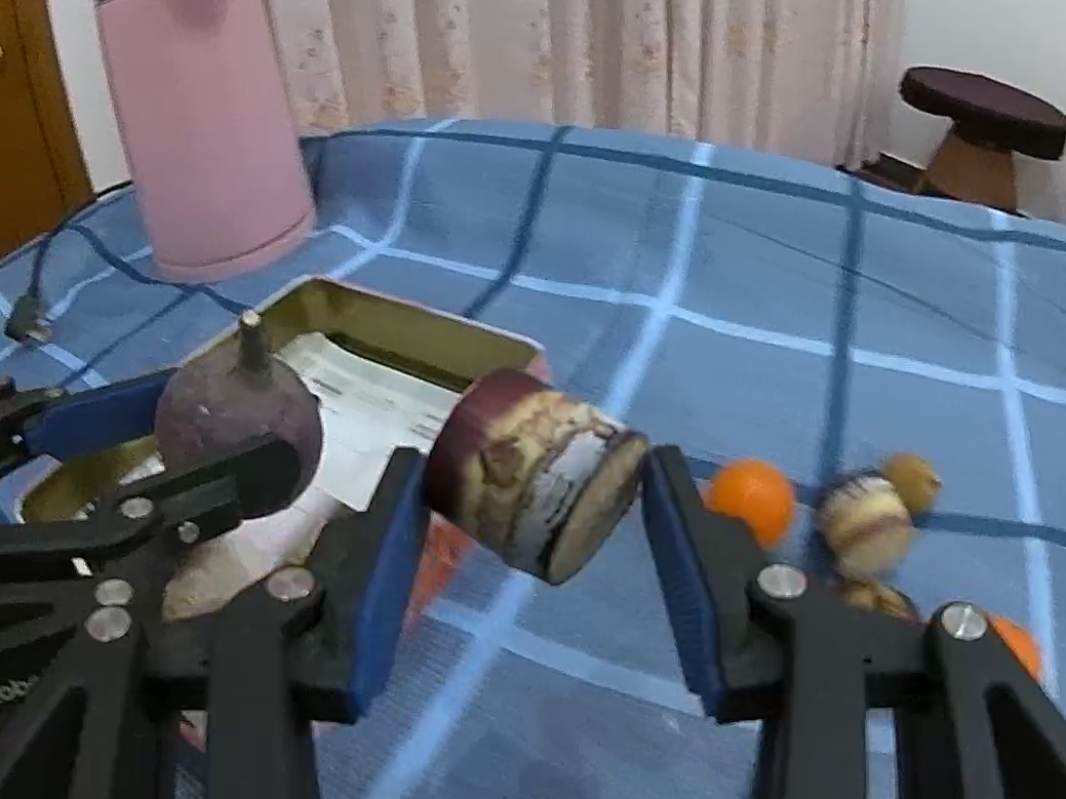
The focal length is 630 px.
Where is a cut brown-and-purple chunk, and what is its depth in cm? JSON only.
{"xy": [536, 492], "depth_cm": 9.8}
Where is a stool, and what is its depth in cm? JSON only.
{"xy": [982, 128], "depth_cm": 150.3}
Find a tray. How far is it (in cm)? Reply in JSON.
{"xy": [346, 313], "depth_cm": 32.4}
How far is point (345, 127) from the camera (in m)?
1.068
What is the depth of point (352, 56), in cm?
105.1
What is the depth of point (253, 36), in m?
0.374
